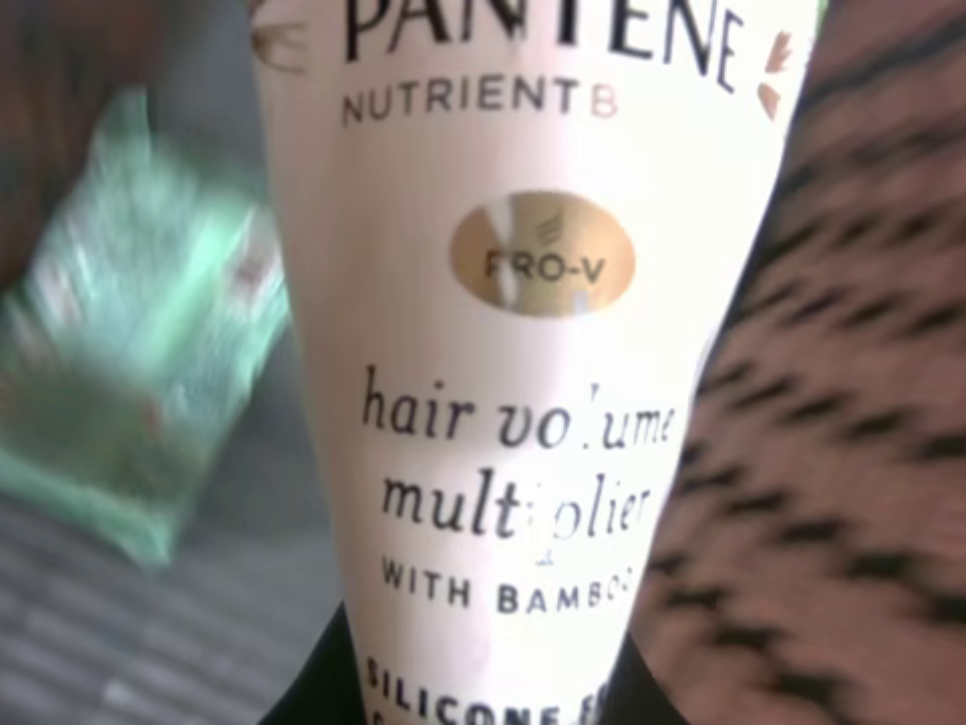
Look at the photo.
Prompt: how long is the thing, the green packet @ (85, 415)
[mm] No need to be exact. Number only.
Response: 127

Prompt: Planning a pinch grasp: is the green packet @ (85, 415) narrower than the 50 millimeters finger gap?
Response: no

Prompt: Depth to the cream tube, please. [mm] No need to be exact. Number only.
Response: 48

